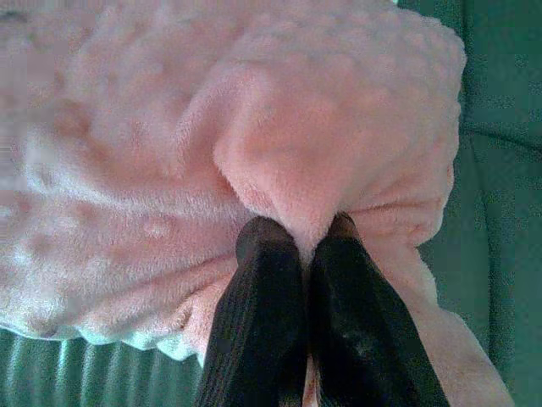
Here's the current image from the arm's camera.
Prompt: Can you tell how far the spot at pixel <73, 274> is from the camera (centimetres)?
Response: 10.1 centimetres

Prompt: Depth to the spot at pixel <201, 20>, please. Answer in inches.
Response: 5.1 inches

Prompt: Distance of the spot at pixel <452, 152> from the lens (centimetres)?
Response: 13.9 centimetres

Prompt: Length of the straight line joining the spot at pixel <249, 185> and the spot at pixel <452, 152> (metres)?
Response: 0.097 metres

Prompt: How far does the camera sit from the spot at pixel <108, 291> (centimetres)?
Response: 10.2 centimetres

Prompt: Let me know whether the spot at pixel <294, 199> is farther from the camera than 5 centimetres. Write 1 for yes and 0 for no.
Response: 1

